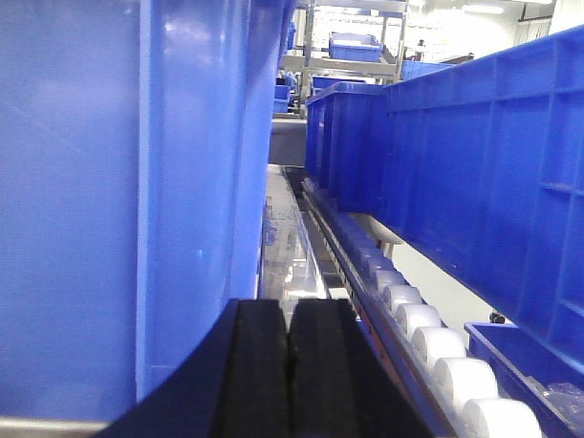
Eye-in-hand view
Input: Is pixel (x=272, y=362) nearer the camera than pixel (x=205, y=260), or is it the reverse?
A: pixel (x=272, y=362) B: pixel (x=205, y=260)
Output: A
Input: Is pixel (x=369, y=148) nearer the camera than pixel (x=63, y=121), or is it the reverse?
A: pixel (x=63, y=121) B: pixel (x=369, y=148)
Output: A
Input: Is pixel (x=314, y=116) nearer the camera than pixel (x=155, y=330), or is it the reverse?
A: pixel (x=155, y=330) B: pixel (x=314, y=116)
Output: A
Input: For this image, determine the depth of pixel (x=289, y=350).
A: 9.0 cm B: 13.5 cm
Output: A
